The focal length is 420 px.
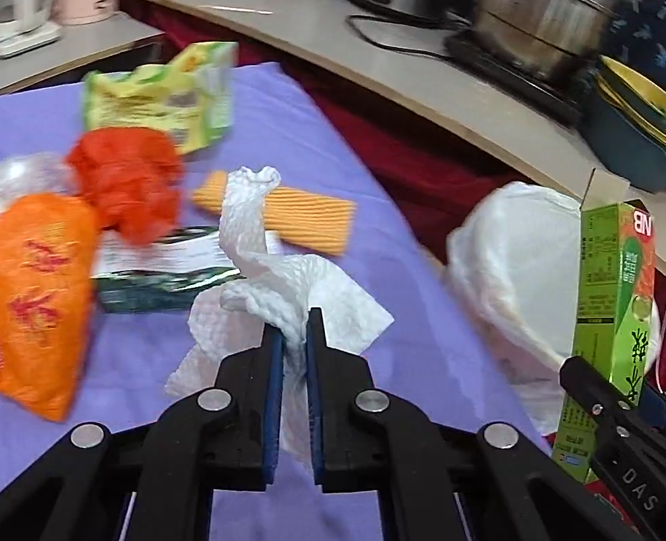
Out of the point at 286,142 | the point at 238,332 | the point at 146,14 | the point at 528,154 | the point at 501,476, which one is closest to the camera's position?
the point at 501,476

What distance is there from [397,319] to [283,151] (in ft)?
0.729

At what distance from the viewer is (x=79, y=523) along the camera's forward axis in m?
0.043

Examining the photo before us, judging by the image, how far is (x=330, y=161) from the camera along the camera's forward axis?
0.440m

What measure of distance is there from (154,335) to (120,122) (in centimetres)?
22.3

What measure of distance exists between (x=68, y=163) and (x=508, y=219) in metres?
0.461

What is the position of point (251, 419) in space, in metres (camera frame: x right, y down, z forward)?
(-0.015, 0.028, 0.074)

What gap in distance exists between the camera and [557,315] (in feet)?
1.685

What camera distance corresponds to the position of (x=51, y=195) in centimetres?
22.7

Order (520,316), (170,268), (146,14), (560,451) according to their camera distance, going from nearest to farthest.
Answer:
(560,451), (170,268), (520,316), (146,14)

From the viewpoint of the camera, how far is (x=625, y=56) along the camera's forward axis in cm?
71.5

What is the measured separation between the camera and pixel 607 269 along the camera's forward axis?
0.182m

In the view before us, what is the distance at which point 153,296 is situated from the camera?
0.862ft

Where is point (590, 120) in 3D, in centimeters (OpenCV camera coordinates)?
(43.9, -23.0, 56.4)

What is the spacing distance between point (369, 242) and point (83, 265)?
0.243m

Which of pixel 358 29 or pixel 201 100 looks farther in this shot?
pixel 358 29

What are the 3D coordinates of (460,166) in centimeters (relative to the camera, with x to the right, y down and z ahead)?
(19.8, -15.5, 60.4)

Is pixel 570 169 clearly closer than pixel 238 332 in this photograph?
No

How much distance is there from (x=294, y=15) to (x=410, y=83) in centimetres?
29.2

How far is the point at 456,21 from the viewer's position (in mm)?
850

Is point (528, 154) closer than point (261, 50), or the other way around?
point (528, 154)

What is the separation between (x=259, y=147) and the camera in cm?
42.7

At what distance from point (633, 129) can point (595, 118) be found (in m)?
0.090
